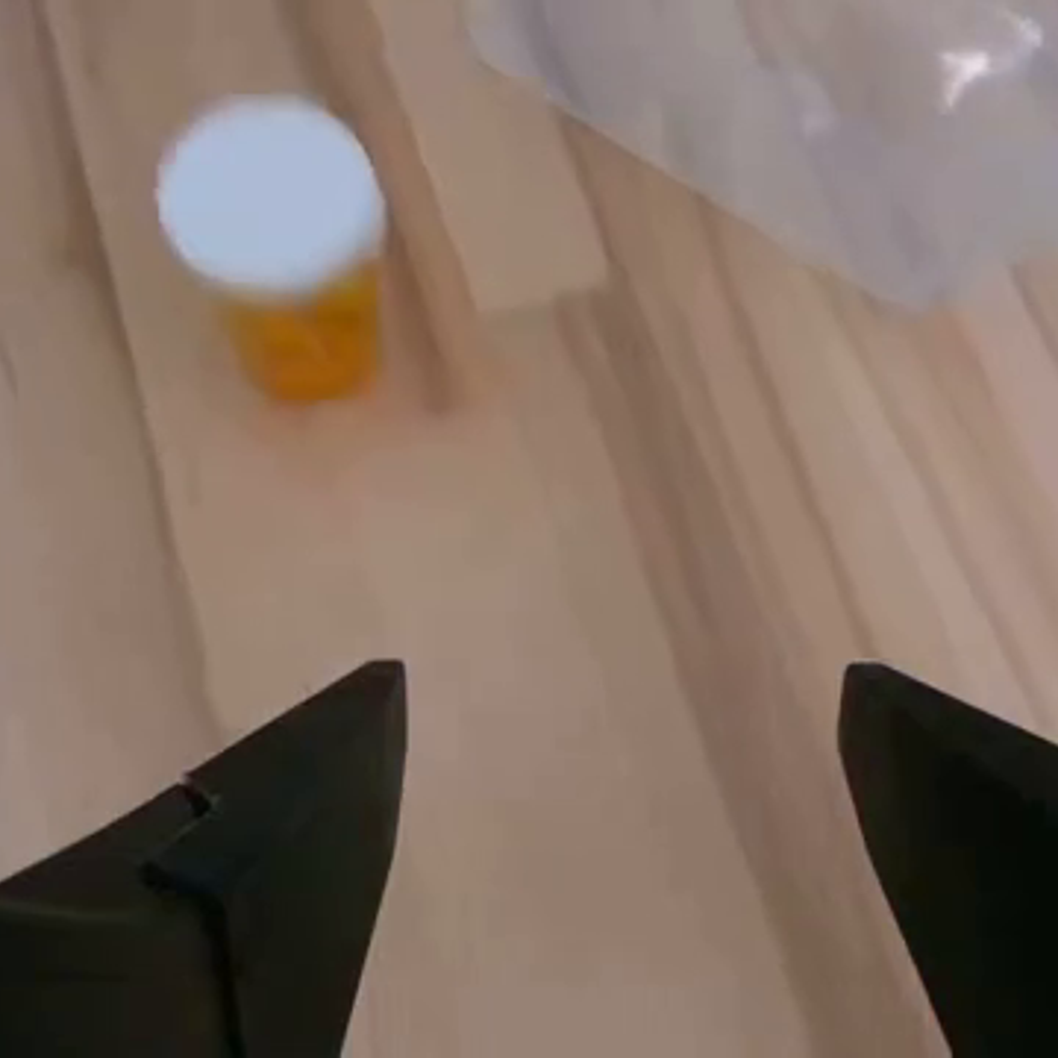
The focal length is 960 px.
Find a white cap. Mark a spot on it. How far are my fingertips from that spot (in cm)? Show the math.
Where the fingertips would meet: pixel (640, 700), depth ≈ 10.9 cm
White cap: pixel (268, 192), depth ≈ 19.8 cm
Forward = object depth − fingertip depth = 19.8 − 10.9 = 8.9 cm
Right of the fingertips ≈ -6.9 cm
Down from the fingertips ≈ -9.1 cm
Distance = √(forward² + right² + down²) = √(8.9² + (-6.9)² + (-9.1)²) = 14.5 cm
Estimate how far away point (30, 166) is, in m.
0.268
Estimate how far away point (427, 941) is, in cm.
22.1
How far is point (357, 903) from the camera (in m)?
0.086
